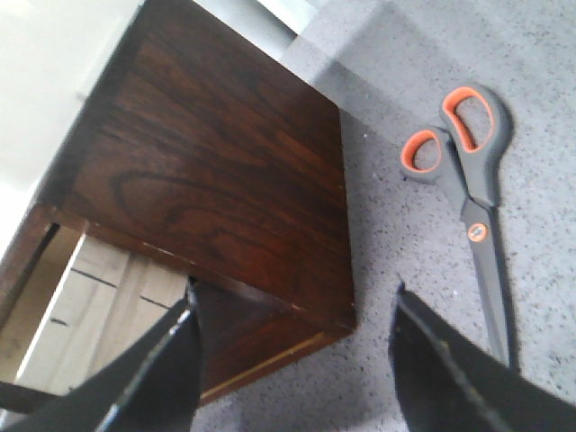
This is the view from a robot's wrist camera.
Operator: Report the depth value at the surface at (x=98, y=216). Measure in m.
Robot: 0.220m
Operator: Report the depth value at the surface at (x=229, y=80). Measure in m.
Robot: 0.341m
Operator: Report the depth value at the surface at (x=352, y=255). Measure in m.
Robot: 0.348m
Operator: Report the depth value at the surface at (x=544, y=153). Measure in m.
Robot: 0.256m
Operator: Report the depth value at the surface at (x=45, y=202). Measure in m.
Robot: 0.205m
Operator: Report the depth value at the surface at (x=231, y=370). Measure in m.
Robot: 0.360m
